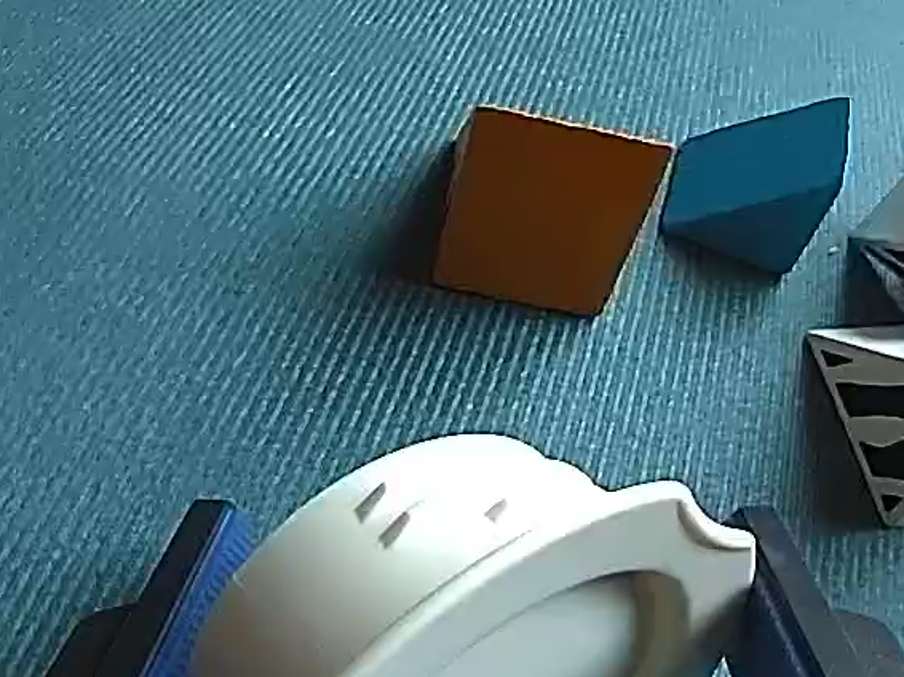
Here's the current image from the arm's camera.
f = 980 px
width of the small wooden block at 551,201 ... 30 millimetres.
